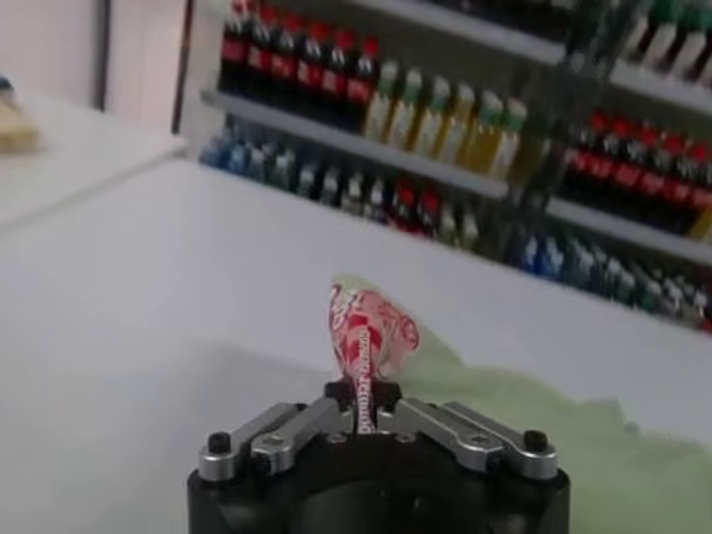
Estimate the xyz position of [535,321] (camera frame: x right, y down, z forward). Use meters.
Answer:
(0.178, 0.054, 0.482)

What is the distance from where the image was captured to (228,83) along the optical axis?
1331 millimetres

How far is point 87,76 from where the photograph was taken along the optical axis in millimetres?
1986

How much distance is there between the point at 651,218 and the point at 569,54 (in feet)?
1.697

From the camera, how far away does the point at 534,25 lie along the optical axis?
1.253 metres

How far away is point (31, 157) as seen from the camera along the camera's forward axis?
1.503 ft

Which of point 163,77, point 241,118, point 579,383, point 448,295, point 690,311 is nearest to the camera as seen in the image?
point 579,383

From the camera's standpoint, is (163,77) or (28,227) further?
(163,77)

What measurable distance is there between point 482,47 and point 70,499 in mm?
1615

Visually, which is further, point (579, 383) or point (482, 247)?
point (482, 247)

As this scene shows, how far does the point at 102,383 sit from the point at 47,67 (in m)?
2.278

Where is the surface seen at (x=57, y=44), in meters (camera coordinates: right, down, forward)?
(-1.248, -0.928, 1.933)

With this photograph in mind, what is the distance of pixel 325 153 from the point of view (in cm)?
160.6

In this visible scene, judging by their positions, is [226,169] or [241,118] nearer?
[226,169]

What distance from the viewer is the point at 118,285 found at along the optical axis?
0.329 metres

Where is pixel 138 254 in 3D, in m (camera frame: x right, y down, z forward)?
(-0.173, -0.010, 0.371)

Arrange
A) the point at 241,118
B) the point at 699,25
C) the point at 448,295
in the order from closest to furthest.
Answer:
the point at 448,295 → the point at 699,25 → the point at 241,118

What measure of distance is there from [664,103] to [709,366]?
130.7 centimetres

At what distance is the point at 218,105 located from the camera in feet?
4.365

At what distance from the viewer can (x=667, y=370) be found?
1.562ft

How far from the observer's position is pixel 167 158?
56.9 centimetres

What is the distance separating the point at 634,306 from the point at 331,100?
3.506 ft

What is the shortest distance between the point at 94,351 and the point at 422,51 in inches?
58.97
